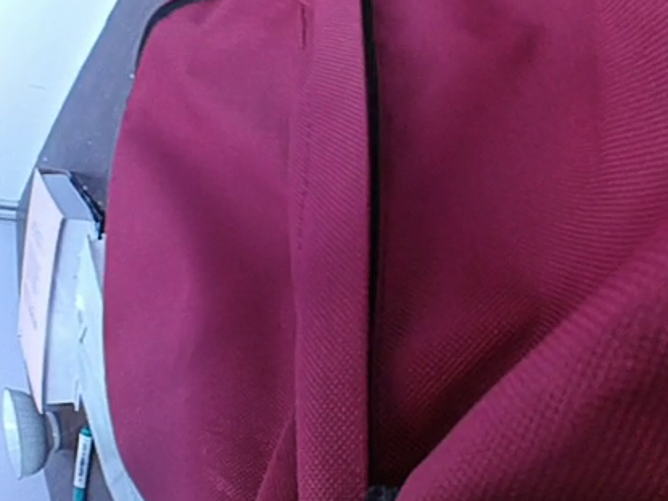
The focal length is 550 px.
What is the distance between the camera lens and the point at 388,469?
12.1 cm

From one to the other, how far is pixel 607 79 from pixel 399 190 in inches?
2.55

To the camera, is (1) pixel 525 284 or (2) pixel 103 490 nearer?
(1) pixel 525 284

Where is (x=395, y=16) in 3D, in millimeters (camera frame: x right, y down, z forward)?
(19, -76, 167)

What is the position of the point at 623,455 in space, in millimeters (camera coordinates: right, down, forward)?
(45, 34, 75)

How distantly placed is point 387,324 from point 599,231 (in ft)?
0.191

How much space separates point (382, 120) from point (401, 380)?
0.246ft

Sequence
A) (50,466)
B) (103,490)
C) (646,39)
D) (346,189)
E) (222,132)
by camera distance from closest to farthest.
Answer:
(646,39), (346,189), (222,132), (103,490), (50,466)

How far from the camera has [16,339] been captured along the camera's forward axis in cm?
79.1

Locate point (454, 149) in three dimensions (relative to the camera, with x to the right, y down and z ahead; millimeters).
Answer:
(34, -29, 149)

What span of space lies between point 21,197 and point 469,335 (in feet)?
2.884

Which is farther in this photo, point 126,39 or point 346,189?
point 126,39

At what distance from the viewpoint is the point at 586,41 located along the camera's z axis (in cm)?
13.6

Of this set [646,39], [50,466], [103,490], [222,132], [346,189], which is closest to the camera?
[646,39]

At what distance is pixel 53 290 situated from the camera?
472 mm

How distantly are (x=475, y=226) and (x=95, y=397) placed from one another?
37.5 cm

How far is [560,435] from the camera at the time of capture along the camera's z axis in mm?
75

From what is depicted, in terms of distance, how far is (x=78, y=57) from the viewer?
611mm

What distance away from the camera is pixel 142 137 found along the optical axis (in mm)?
259

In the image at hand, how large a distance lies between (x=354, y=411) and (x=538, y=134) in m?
0.088

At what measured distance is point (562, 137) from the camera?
0.446 feet

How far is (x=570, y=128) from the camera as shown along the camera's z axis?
0.442 ft

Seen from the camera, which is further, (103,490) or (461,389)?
(103,490)
